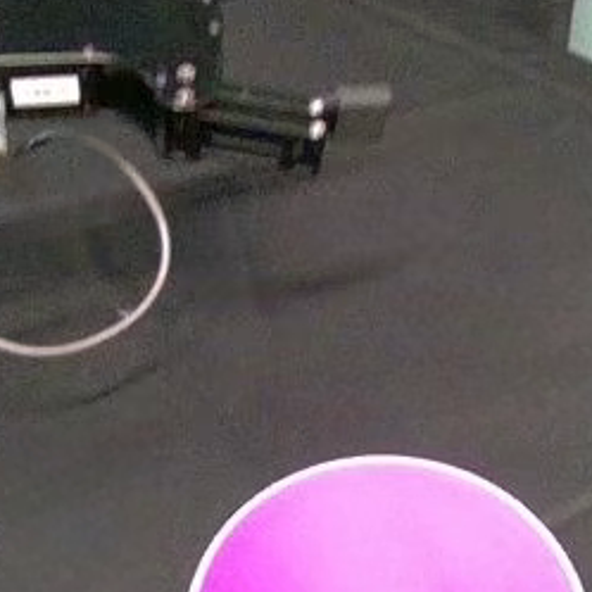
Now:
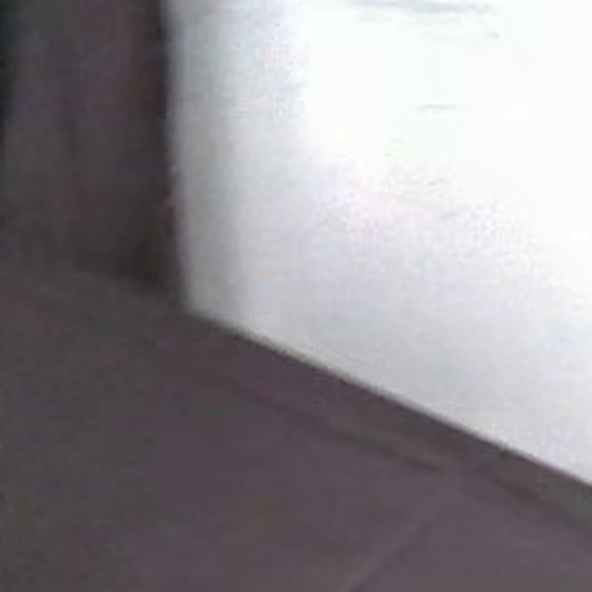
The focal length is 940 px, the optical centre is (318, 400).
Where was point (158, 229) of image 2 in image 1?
out of view
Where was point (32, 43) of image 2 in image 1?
out of view
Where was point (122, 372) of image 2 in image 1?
[541, 114]
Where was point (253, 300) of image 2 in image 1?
out of view
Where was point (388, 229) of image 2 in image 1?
out of view
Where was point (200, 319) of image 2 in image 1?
out of view
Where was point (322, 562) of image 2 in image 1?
out of view
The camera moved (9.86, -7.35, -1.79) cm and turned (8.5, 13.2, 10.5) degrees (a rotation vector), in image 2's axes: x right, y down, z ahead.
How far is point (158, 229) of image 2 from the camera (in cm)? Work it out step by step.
In image 1: out of view, so can't triangulate
Depth by eye ≈ 85.5 cm
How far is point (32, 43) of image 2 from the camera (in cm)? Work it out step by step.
In image 1: out of view, so can't triangulate
Depth by eye ≈ 82.6 cm
